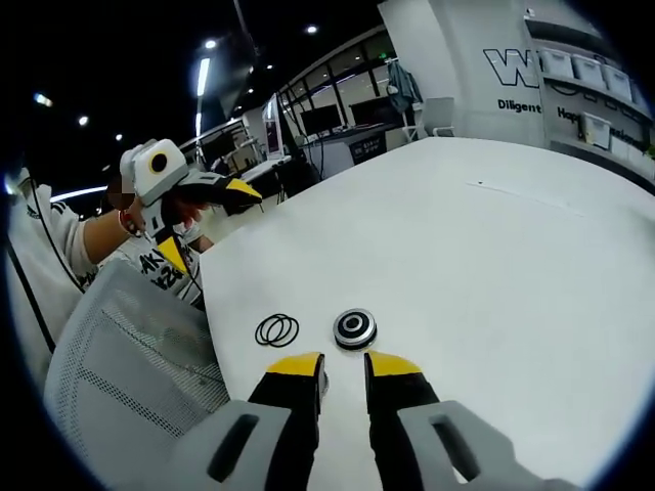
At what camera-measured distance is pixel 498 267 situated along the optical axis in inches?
8.32

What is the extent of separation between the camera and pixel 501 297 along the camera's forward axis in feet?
0.588

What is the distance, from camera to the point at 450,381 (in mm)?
138

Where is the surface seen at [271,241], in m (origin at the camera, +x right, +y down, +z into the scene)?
(-0.138, -0.019, 0.446)

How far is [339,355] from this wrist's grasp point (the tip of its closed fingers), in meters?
0.081

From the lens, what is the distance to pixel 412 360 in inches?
6.58

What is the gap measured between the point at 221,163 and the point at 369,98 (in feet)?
9.281

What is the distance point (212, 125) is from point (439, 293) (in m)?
5.962

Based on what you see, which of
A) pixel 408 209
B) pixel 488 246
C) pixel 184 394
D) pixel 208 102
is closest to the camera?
pixel 184 394

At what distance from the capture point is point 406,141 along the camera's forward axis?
2246mm

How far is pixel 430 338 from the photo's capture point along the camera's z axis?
0.588ft

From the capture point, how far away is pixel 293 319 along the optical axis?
251 mm

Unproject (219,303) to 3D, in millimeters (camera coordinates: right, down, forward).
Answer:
(-200, 89, 323)

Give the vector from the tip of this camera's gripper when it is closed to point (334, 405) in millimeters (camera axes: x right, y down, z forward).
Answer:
(-6, 72, 27)

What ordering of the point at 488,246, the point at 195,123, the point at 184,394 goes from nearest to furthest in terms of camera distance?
the point at 184,394 → the point at 488,246 → the point at 195,123

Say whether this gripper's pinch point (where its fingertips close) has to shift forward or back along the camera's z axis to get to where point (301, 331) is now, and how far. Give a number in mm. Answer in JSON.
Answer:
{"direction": "forward", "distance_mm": 107}

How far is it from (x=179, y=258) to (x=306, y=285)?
6.90 inches

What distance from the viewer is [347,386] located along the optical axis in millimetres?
166

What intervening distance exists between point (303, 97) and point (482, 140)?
4842 millimetres

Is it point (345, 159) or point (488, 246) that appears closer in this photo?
point (488, 246)

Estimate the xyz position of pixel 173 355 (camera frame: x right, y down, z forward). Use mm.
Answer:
(-209, 134, 193)

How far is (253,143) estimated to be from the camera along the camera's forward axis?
374.1 cm

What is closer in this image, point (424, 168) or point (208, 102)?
point (424, 168)

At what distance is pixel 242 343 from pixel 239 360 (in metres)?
0.027

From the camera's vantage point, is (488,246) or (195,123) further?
(195,123)

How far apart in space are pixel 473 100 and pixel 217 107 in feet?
15.733

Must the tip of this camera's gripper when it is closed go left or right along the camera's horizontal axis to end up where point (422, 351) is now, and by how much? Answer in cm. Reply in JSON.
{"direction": "right", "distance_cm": 7.3}
